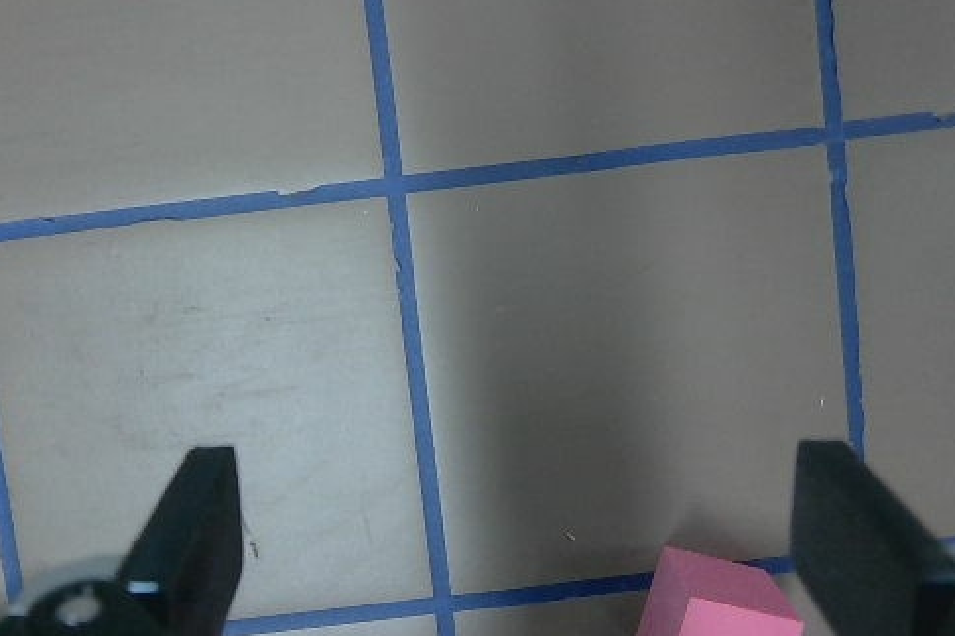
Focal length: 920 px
(1) Gripper-to-pink cube alignment offset, please. Reply in plain English.
Solution: Correction is 116 mm right and 211 mm down.
(2) I need the approach-axis distance from the fingertips to the pink cube. Reply in plain English.
Solution: The pink cube is 259 mm ahead.
